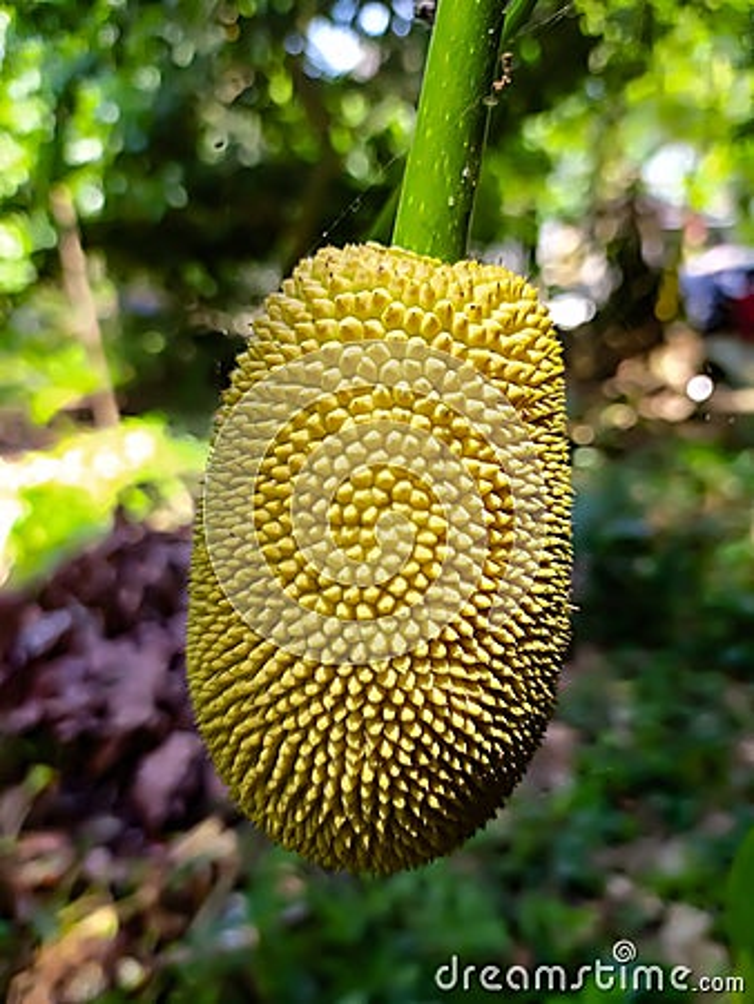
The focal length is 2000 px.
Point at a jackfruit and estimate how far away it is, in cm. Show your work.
Location: (384, 556)
Edges: (353, 869), (411, 253)
Size in pixels = √((411 - 353)² + (869 - 253)²) = 619 px
Real size ≈ 14.5 cm
Distance from the camera = focal length × real size / size in pixels = 2000 × 14.5 / 619 = 46.8 cm
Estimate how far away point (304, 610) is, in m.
0.464
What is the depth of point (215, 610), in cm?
47.4
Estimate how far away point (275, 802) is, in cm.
47.5
